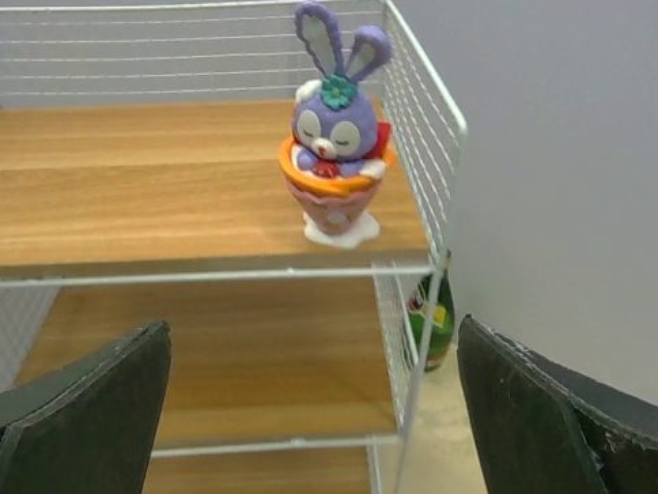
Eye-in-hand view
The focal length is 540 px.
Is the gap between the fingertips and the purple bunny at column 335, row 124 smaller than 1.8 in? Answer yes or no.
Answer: no
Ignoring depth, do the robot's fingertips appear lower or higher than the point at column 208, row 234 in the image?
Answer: lower
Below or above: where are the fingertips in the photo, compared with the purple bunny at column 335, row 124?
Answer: below
